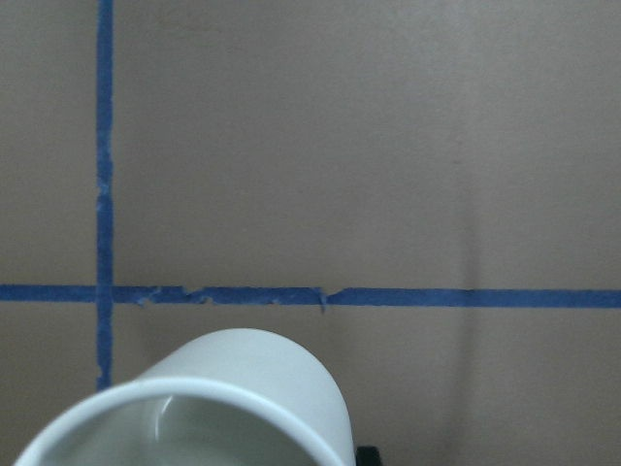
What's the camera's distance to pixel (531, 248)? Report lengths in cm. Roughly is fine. 24cm
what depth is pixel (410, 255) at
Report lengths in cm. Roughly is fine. 25cm
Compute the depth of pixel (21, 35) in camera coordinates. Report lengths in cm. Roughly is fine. 26cm
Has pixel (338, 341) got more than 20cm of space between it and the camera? yes
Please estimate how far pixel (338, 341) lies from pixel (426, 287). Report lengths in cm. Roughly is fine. 6cm
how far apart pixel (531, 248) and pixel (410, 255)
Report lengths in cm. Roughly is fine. 6cm
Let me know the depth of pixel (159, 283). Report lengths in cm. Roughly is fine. 25cm
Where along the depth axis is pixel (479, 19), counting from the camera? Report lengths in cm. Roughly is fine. 25cm
